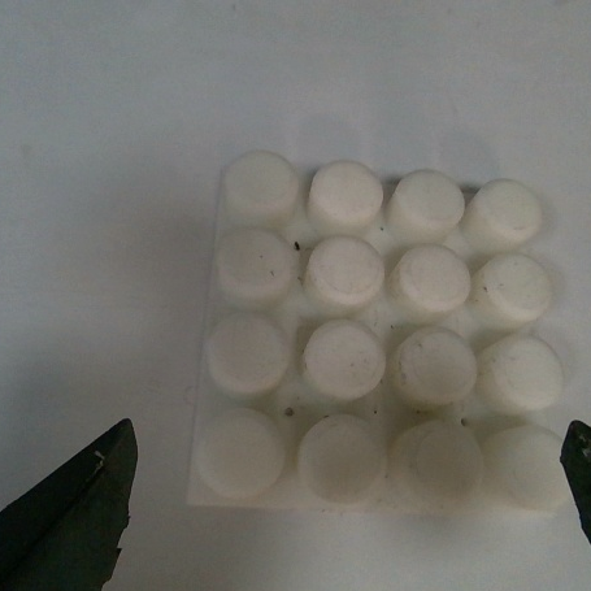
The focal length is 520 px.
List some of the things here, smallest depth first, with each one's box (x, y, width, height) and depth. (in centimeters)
1. white silicone knobbed pad: [194, 408, 92, 91]; 15.6 cm
2. white silicone knobbed pad: [297, 414, 89, 90]; 15.6 cm
3. white silicone knobbed pad: [390, 420, 93, 92]; 15.8 cm
4. white silicone knobbed pad: [207, 313, 84, 84]; 17.0 cm
5. white silicone knobbed pad: [303, 320, 83, 81]; 17.3 cm
6. white silicone knobbed pad: [388, 327, 89, 82]; 17.5 cm
7. white silicone knobbed pad: [477, 335, 87, 79]; 17.6 cm
8. white silicone knobbed pad: [216, 227, 81, 81]; 18.4 cm
9. white silicone knobbed pad: [303, 236, 81, 80]; 18.5 cm
10. white silicone knobbed pad: [388, 244, 82, 78]; 18.9 cm
11. white silicone knobbed pad: [468, 252, 84, 77]; 19.2 cm
12. white silicone knobbed pad: [307, 161, 76, 74]; 20.2 cm
13. white silicone knobbed pad: [222, 151, 78, 75]; 20.3 cm
14. white silicone knobbed pad: [387, 170, 78, 74]; 20.5 cm
15. white silicone knobbed pad: [460, 179, 82, 74]; 20.7 cm

